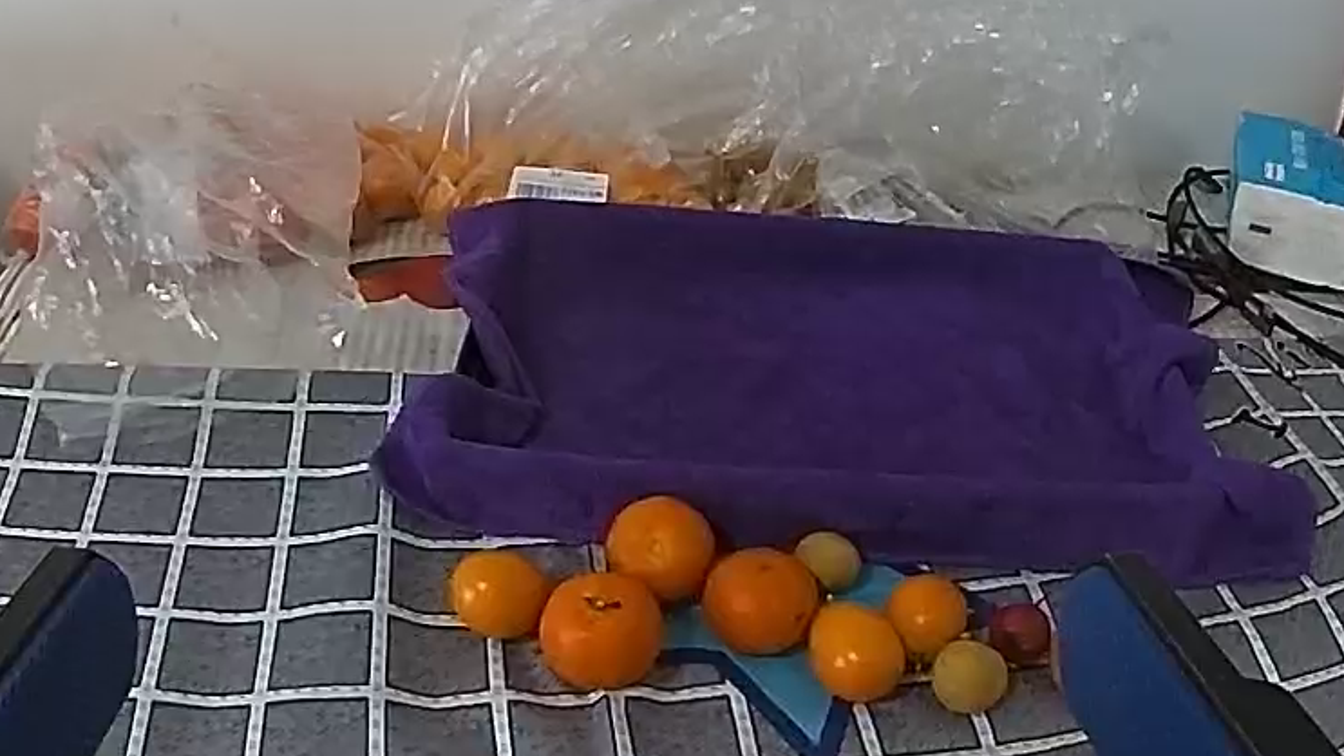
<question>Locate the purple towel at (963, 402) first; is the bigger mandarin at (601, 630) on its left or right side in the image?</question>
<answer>left</answer>
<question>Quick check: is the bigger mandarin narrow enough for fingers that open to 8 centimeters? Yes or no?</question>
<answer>yes</answer>
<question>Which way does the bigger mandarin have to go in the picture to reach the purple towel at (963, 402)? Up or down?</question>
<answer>up</answer>
